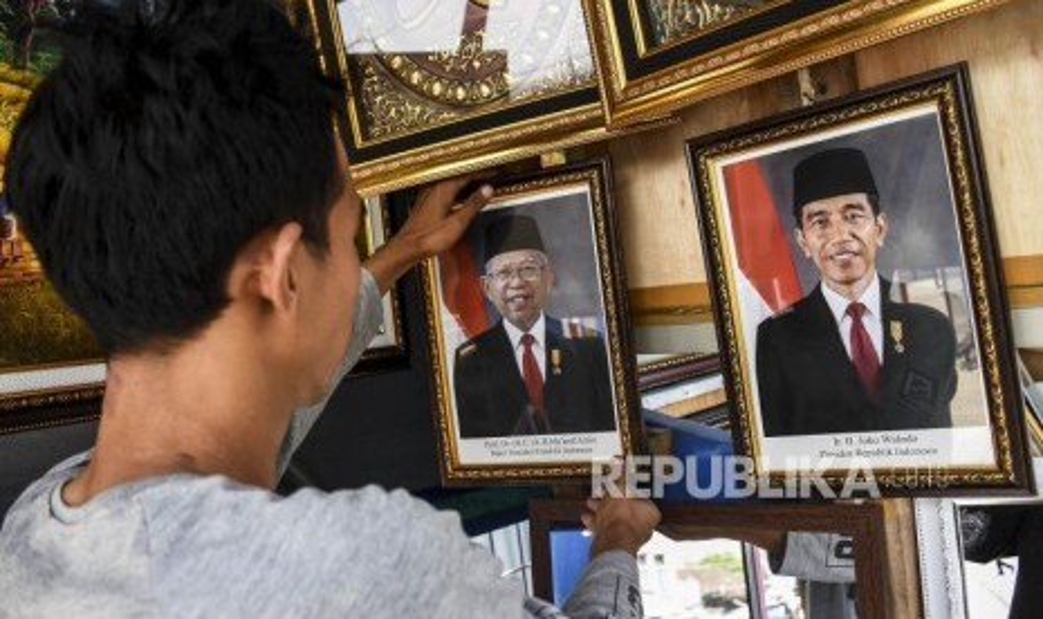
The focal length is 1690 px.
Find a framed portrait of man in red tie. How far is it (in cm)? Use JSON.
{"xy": [864, 290], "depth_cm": 206.0}
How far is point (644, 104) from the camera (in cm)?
214.2
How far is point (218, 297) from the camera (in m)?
1.669
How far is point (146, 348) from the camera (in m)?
1.704
